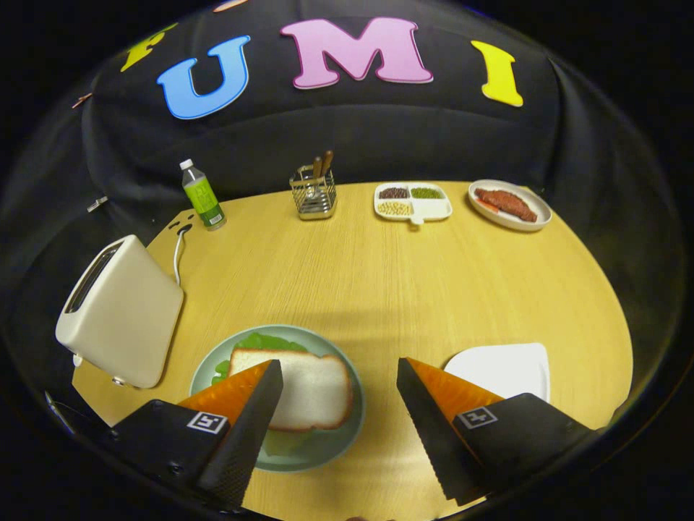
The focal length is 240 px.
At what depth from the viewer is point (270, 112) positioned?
19.61 inches

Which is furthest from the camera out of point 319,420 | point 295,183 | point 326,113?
point 326,113

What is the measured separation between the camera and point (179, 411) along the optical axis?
5.9 cm

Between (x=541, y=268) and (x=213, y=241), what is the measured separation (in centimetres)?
68.7

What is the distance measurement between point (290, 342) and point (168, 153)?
81.9 cm

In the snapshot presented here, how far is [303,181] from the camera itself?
433mm

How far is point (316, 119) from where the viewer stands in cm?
51.8

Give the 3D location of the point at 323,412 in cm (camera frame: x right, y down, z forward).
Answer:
(-2.1, 16.3, 17.9)

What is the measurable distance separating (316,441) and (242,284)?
0.308m

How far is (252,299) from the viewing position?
1.149ft

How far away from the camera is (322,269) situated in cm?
37.9

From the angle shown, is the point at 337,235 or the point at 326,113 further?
the point at 326,113

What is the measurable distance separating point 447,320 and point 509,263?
16.9 centimetres

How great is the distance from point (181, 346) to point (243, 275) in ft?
0.606

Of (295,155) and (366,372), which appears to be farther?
(295,155)

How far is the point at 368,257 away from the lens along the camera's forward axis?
38.6 cm

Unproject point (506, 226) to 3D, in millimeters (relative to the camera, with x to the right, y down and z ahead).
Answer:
(314, -81, 388)

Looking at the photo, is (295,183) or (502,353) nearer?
(502,353)

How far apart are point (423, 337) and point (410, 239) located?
8.18 inches

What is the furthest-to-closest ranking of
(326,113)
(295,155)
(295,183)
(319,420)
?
(295,155) → (326,113) → (295,183) → (319,420)

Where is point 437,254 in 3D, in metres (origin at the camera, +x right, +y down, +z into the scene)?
(0.147, -0.012, 0.366)

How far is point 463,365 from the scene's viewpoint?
21.3 centimetres

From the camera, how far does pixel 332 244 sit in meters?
0.425
